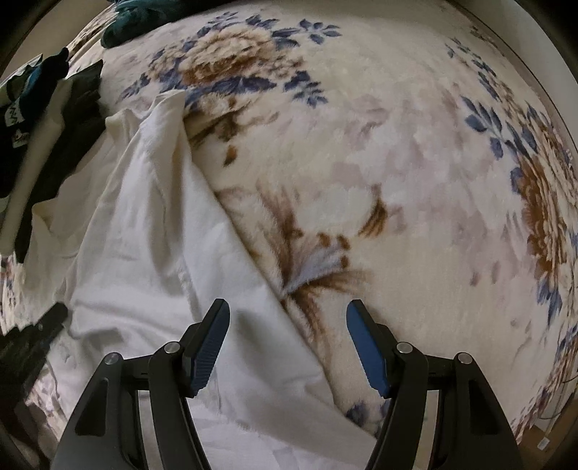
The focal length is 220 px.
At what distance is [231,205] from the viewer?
0.783ft

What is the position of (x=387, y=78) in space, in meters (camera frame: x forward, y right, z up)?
(0.238, 0.146, 0.248)

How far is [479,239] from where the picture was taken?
0.209 metres

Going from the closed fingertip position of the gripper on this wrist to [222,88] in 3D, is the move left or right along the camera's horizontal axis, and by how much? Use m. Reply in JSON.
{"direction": "left", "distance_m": 0.102}

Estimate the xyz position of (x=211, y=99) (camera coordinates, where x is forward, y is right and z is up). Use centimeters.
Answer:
(25.8, -11.5, 21.2)

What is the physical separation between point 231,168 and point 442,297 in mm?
289

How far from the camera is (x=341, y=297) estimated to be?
21.9cm

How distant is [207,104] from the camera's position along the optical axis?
25.8 centimetres

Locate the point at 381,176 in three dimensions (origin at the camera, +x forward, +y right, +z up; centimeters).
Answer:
(22.7, 10.2, 7.7)

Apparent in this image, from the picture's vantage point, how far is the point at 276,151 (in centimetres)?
24.0

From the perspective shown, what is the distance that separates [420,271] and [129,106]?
541 mm

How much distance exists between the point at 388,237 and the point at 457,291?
116 millimetres

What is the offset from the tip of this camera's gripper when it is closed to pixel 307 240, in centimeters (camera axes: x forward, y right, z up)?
(9.8, 1.7, 4.1)

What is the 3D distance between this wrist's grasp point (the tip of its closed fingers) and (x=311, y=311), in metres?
0.099

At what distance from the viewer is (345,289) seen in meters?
0.219

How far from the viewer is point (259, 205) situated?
23.6cm

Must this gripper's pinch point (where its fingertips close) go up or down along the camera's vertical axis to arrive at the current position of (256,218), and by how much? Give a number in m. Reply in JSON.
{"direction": "up", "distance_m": 0.065}

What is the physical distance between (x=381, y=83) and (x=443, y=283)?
28.1 centimetres

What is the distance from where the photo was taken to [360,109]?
9.31 inches

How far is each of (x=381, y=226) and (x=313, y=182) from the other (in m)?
0.087

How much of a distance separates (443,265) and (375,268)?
0.290ft

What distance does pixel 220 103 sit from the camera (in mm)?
256
